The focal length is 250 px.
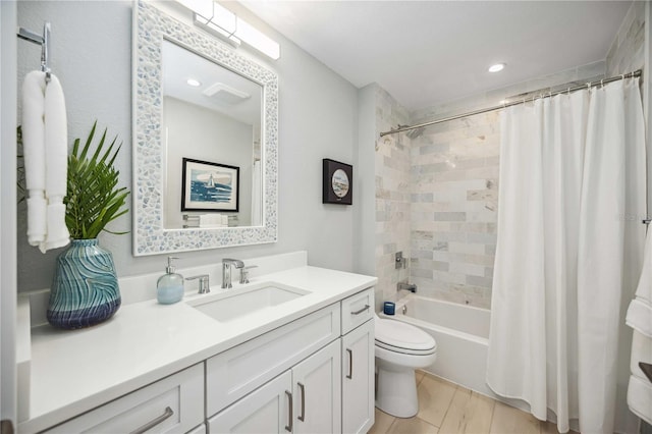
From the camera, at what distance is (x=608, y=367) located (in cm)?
135

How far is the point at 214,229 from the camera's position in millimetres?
1260

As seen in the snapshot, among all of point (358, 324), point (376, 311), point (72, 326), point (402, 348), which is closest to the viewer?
point (72, 326)

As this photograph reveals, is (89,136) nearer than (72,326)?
No

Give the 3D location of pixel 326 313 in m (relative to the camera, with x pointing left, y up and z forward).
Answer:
(0.00, -0.42, 1.09)

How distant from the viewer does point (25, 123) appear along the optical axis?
553 mm

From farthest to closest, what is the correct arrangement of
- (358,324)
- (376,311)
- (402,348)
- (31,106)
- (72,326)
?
(376,311)
(402,348)
(358,324)
(72,326)
(31,106)

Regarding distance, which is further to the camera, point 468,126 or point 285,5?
point 468,126

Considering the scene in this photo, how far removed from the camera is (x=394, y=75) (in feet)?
6.78

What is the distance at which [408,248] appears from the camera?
8.86 feet

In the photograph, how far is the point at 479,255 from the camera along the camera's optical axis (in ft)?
7.70

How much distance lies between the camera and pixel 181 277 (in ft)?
3.42

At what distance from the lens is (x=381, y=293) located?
2.21 metres

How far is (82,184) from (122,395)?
0.63 metres

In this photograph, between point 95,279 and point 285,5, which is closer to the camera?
point 95,279

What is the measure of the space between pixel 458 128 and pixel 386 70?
991 mm

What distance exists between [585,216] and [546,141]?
0.51 m

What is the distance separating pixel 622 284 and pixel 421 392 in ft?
4.53

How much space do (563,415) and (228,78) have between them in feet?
8.61

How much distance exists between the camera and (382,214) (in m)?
2.23

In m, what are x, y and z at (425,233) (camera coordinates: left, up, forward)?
(-1.04, -0.18, 2.65)

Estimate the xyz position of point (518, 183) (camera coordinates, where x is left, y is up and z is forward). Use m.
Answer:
(-1.30, 0.22, 1.71)

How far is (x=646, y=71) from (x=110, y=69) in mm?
2441
